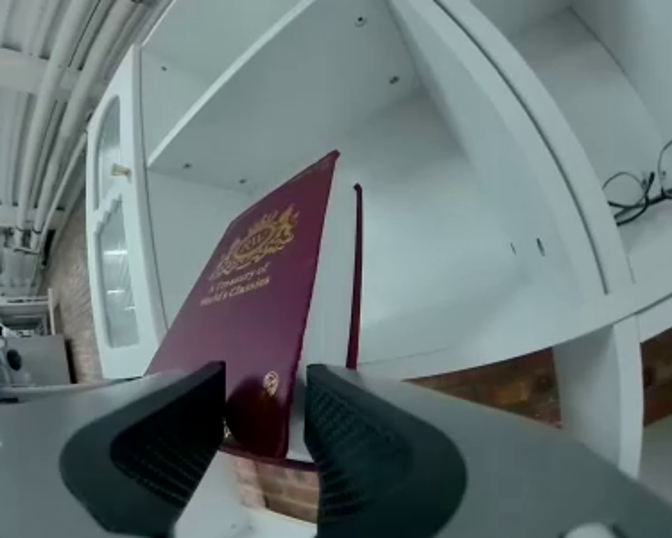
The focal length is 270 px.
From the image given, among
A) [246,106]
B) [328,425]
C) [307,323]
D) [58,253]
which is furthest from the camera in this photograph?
[58,253]

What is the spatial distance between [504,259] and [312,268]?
0.33 metres

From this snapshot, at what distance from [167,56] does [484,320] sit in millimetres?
750

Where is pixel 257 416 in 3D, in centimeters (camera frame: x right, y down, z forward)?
(-3.0, 6.3, 10.4)

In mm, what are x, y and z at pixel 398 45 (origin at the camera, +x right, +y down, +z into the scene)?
(91, -266, 274)

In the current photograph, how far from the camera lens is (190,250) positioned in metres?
0.36

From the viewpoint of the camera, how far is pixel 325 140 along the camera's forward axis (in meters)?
0.44

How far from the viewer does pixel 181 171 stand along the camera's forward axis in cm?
36.4

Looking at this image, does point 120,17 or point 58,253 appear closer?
point 120,17

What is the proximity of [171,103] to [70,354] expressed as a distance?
104.27 inches

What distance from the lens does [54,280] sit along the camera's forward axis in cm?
199.2

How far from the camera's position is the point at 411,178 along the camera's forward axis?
397 mm

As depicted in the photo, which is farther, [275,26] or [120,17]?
[120,17]

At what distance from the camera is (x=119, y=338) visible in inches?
14.46

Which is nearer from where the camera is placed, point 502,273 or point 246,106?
point 246,106

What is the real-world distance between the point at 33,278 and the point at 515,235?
5285mm

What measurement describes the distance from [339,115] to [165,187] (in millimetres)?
295

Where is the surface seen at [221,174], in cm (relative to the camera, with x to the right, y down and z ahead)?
(-19.6, -16.4, 42.3)

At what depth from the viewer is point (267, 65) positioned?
0.24 meters

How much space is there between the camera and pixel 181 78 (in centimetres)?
43.8

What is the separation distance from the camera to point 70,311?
1.60 m

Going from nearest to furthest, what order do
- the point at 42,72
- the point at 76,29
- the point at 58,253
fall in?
the point at 76,29, the point at 42,72, the point at 58,253

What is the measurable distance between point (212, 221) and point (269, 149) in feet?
0.51
